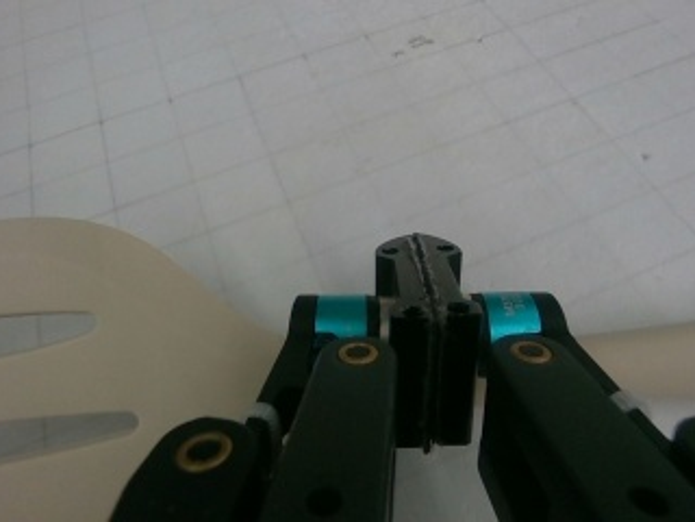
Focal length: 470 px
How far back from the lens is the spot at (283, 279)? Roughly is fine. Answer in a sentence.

It's 124 mm away.

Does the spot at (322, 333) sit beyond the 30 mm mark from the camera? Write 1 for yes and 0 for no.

1

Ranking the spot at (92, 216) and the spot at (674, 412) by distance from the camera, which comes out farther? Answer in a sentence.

The spot at (92, 216) is further away.

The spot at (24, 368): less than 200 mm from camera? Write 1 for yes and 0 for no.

1

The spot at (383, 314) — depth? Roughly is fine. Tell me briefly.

Close to 79 mm.

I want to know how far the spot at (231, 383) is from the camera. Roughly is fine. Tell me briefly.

Maybe 97 mm.

